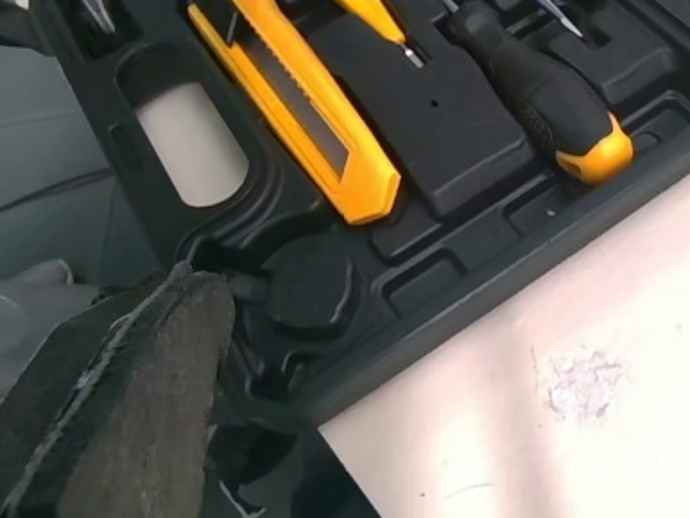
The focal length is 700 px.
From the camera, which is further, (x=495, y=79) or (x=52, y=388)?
(x=495, y=79)

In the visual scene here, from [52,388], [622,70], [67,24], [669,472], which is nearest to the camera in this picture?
[52,388]

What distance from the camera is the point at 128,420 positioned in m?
0.069

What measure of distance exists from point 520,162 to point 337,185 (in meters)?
0.061

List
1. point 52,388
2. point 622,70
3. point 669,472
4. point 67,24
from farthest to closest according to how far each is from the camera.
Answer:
1. point 67,24
2. point 622,70
3. point 669,472
4. point 52,388

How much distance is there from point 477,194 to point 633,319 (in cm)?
6.3

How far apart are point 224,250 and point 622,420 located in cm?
13.3

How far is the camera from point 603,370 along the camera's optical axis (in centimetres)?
20.4

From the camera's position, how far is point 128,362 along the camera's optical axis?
0.235 feet

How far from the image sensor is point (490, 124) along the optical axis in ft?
0.754

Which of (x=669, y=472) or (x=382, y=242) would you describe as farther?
(x=382, y=242)

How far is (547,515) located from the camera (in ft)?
0.630

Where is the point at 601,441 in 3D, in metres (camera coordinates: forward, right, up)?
(0.196, 0.073, -0.052)

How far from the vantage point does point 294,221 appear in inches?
9.26

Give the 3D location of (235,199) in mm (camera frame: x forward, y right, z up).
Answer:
(238, -36, 20)

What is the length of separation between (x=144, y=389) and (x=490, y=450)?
0.151 metres

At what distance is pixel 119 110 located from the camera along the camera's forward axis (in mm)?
263

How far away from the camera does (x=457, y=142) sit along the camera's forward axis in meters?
0.230

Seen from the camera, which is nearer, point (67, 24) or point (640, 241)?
point (640, 241)

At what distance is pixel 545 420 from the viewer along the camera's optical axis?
203mm

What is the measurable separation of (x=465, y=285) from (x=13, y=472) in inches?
6.05

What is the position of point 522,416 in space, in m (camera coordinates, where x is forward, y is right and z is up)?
(0.205, 0.052, -0.047)

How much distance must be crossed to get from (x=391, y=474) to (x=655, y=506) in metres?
0.074
